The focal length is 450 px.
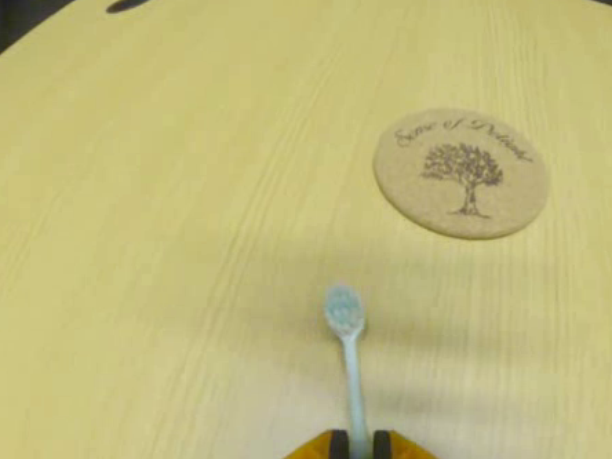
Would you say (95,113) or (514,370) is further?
(95,113)

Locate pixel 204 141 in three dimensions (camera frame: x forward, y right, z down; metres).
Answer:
(0.252, -0.060, -0.059)

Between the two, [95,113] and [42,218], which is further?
[95,113]

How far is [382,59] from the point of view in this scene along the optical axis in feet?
0.967

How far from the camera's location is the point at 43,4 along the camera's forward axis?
29.19 inches

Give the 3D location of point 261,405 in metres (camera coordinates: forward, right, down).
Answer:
(0.159, -0.019, 0.077)

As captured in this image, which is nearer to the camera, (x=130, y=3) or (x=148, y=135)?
(x=148, y=135)

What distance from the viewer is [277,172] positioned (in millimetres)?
231

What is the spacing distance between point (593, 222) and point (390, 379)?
0.145 metres

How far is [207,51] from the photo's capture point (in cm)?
32.1

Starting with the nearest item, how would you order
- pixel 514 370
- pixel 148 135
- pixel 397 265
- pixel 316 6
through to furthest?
pixel 514 370 < pixel 397 265 < pixel 148 135 < pixel 316 6

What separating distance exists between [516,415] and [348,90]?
0.233 m

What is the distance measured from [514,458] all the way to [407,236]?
0.122m

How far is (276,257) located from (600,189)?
0.613 ft

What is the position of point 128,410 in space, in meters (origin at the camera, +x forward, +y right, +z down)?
(0.160, -0.077, 0.083)

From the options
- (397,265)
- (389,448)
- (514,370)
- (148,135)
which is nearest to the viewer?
(389,448)

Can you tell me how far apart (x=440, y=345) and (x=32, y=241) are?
22.4 centimetres

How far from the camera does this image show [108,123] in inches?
10.83

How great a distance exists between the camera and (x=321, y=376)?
164 mm

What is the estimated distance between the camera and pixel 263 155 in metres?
0.240

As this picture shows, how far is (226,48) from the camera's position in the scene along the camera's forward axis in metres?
0.320

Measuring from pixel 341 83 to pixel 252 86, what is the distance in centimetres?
5.9

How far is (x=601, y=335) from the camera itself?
0.162 metres
